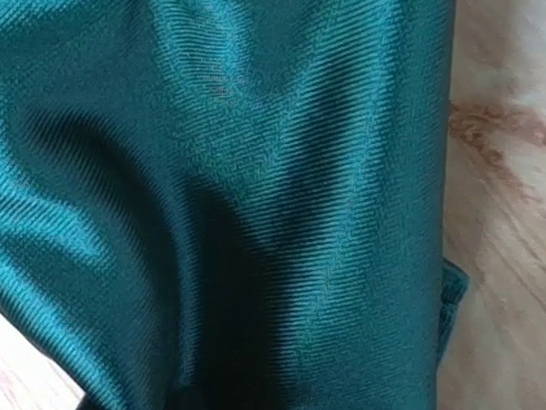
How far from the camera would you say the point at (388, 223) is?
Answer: 12.6 centimeters
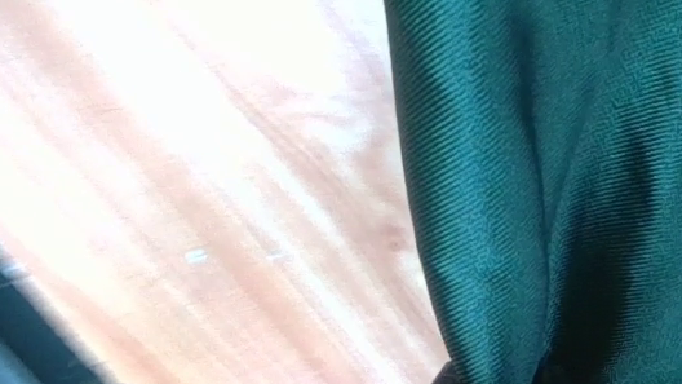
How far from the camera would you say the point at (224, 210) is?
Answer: 16.6 centimeters
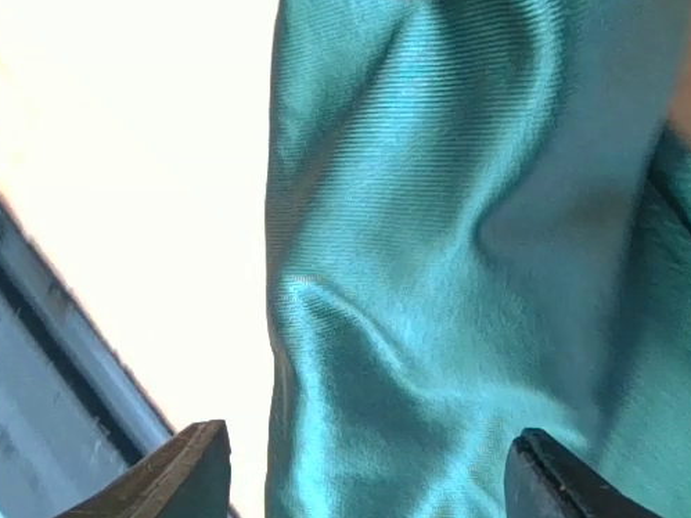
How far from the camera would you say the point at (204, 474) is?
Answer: 12.6 centimeters
